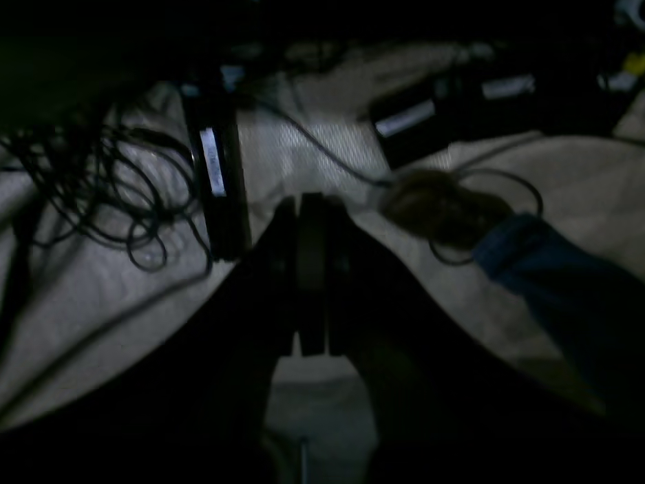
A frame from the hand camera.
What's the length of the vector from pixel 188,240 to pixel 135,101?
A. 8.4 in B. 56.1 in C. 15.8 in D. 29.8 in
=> A
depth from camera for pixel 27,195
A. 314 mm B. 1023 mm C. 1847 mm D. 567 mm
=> D
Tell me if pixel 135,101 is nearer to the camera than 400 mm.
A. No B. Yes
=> A
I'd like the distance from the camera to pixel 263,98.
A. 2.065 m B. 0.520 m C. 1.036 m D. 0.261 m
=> B
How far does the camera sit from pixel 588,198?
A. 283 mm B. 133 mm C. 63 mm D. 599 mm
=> D
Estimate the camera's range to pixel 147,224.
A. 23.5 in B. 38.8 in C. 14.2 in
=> A
